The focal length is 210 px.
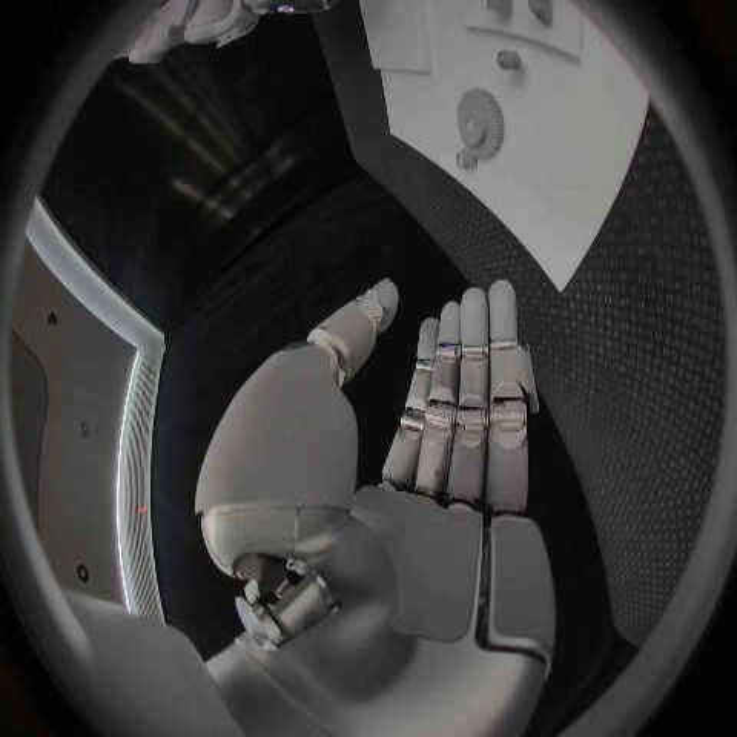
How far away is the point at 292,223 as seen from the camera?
1352mm

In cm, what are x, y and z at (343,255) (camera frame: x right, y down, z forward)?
(-15.6, -50.4, 107.8)

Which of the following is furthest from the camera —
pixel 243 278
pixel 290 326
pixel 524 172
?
pixel 243 278

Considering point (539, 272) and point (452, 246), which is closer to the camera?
point (539, 272)

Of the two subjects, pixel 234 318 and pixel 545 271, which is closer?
pixel 545 271

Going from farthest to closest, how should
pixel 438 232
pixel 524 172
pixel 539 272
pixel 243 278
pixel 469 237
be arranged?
pixel 243 278, pixel 438 232, pixel 469 237, pixel 539 272, pixel 524 172

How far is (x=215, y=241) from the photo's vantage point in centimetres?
118.3

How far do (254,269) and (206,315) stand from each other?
0.420 meters

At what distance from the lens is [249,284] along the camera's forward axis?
3.779 feet

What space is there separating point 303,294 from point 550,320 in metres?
1.026

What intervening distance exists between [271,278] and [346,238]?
19.20 inches

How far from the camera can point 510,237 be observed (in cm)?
19.7

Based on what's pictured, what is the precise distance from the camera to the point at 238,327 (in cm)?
100.9

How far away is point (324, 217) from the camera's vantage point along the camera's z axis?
129.4cm

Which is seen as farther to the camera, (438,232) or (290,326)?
(290,326)

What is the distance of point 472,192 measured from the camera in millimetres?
222

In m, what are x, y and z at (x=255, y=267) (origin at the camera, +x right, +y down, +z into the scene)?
(-0.779, -0.551, 1.216)

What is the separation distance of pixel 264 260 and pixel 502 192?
1430mm

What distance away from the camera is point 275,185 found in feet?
3.912

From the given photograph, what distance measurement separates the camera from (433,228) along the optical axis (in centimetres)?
37.5

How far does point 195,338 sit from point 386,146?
4.593ft

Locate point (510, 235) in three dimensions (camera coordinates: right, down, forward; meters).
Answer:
(0.165, -0.128, 0.196)

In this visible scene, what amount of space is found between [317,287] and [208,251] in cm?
103.2
